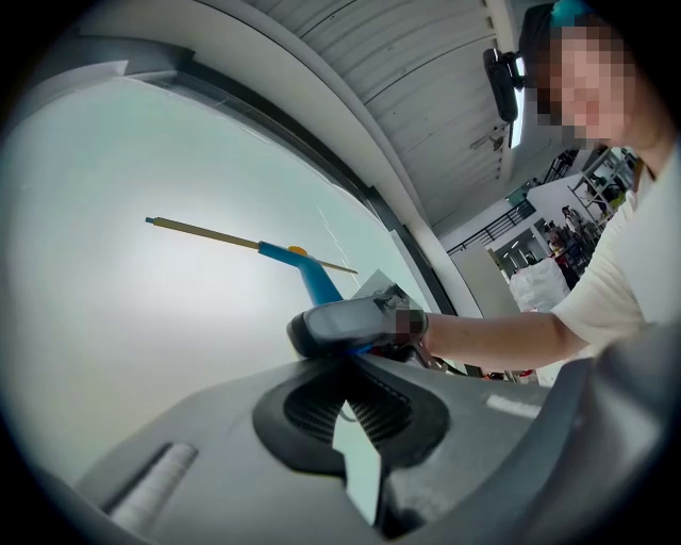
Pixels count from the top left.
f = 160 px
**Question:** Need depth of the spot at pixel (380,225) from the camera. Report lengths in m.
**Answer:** 1.036 m

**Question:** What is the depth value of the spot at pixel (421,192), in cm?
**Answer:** 200.5 cm

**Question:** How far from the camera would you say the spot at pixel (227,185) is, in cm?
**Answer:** 21.0 cm

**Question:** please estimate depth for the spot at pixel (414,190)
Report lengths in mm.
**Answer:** 1709 mm

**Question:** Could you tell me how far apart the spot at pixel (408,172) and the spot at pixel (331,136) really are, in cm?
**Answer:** 117.6 cm

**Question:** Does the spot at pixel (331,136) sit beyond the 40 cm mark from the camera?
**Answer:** yes

